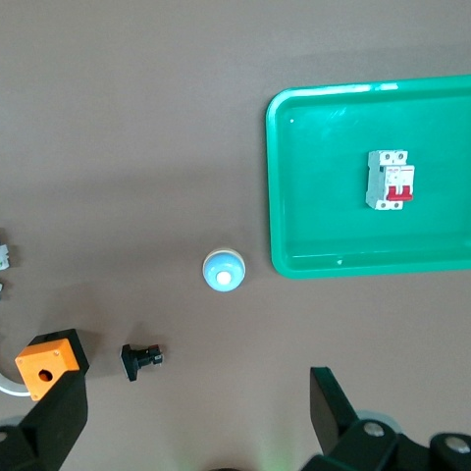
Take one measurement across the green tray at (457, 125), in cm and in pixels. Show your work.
Physical size ≈ 26.6 cm
Edges: (392, 81), (404, 272)
Apparent size = √((404 - 392)² + (272 - 81)²) = 191 px
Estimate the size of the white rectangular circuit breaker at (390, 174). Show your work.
Physical size ≈ 7.8 cm
Edges: (390, 150), (390, 209)
Apparent size = 209 - 150 = 59 px
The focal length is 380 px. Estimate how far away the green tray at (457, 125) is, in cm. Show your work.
Depth = focal length × physical size / apparent size = 380 × 26.6 / 191 = 52.9 cm
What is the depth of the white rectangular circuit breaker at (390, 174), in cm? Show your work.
Depth = focal length × physical size / apparent size = 380 × 7.8 / 59 = 50.2 cm
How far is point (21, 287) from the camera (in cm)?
60.2
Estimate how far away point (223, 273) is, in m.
0.549
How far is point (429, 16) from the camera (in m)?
0.485
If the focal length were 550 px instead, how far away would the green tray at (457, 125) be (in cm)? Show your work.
Depth = focal length × physical size / apparent size = 550 × 26.6 / 191 = 76.6 cm
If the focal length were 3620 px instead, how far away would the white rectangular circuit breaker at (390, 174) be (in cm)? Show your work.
Depth = focal length × physical size / apparent size = 3620 × 7.8 / 59 = 478.6 cm
